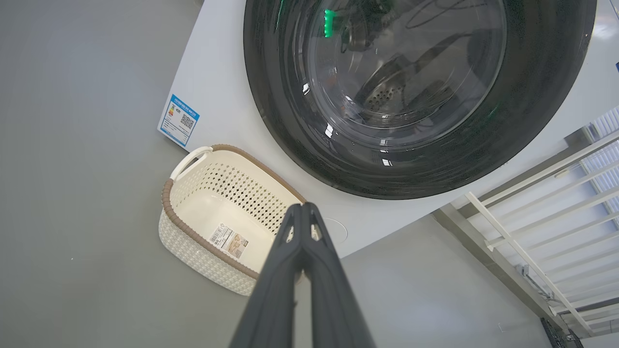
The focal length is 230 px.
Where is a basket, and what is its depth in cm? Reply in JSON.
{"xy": [226, 197], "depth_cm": 55.7}
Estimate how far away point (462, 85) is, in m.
0.35
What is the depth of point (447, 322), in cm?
84.5
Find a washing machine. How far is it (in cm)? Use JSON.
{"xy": [398, 100], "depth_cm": 39.8}
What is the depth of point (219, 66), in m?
0.41
